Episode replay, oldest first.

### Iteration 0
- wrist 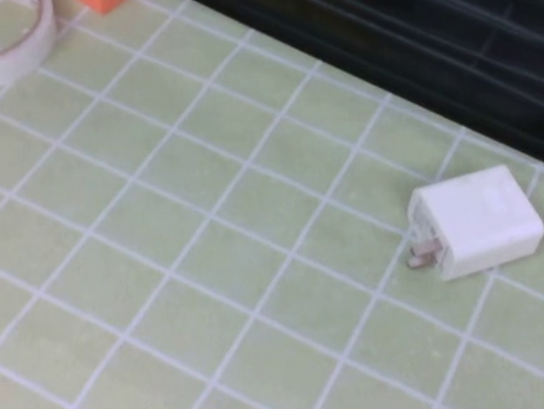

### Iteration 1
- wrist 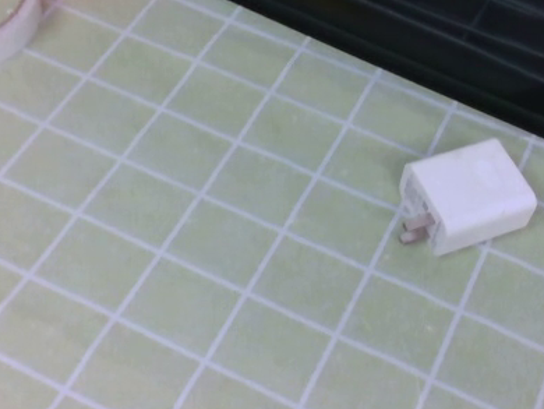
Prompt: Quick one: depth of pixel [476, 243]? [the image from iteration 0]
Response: Approx. 16.9 in

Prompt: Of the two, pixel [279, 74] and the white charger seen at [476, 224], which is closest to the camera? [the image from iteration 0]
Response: The white charger seen at [476, 224]

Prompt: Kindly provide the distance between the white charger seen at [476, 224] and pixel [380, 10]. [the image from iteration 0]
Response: Approx. 6.3 in

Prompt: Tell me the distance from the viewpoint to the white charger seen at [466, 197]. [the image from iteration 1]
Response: Approx. 17.0 in

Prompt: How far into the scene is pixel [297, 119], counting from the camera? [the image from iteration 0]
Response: Approx. 19.9 in

